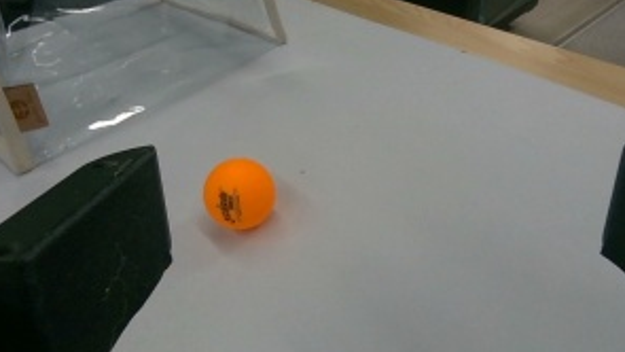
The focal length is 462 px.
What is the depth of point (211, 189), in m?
0.248
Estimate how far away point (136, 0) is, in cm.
54.0
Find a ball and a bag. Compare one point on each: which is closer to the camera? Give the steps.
Ball: at (238, 195), depth ≈ 24.3 cm
Bag: at (26, 106), depth ≈ 30.4 cm
Comparison: 24.3 < 30.4
Closer to the camera: ball
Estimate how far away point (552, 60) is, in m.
0.439
